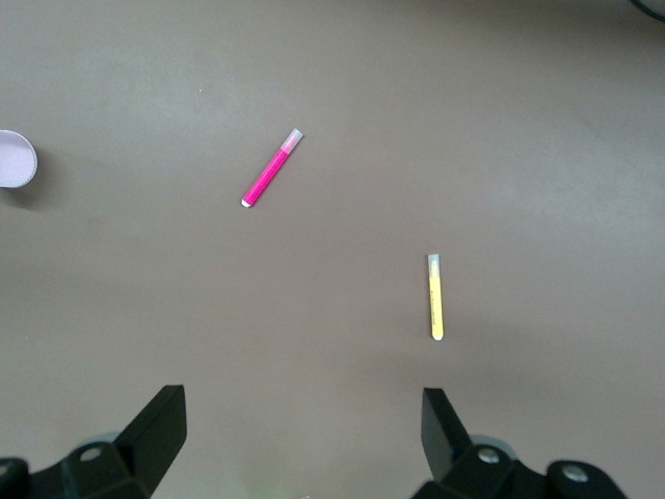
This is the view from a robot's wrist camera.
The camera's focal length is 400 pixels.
Tell which is farther away: the spot at <526, 476> or the spot at <296, 136>.

spot at <296, 136>

The spot at <403, 176> is how far from the camera in cm? Roughly is fine.

59

Along the viewing direction, how far away is the spot at <237, 187> in cm? Roughly is fine.

59

